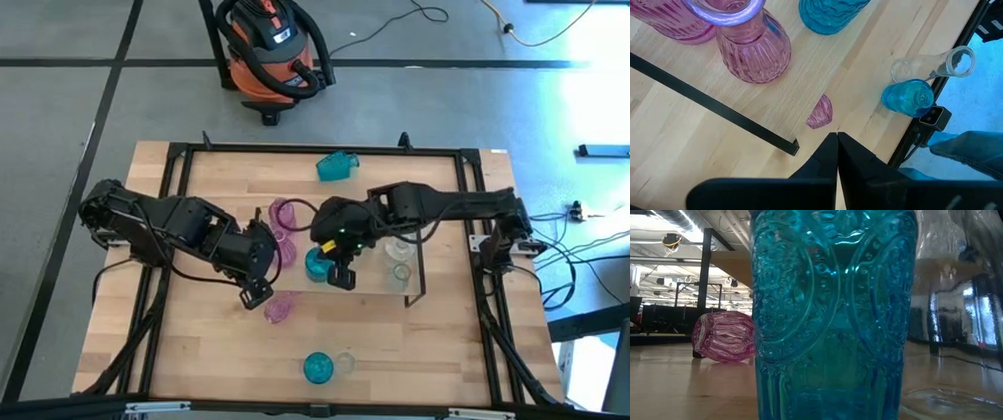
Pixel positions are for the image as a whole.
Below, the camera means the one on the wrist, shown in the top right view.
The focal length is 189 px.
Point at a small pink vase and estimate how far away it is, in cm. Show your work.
Location: (820, 112)
Opposite edges: (814, 128), (830, 101)
Size in pixels = √((830 - 814)² + (128 - 101)²) = 31 px
Physical size ≈ 5.7 cm
Depth = focal length × physical size / size in pixels = 189 × 5.7 / 31 = 34.8 cm
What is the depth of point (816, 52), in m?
0.23
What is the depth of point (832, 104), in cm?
38.6
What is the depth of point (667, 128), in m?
0.33
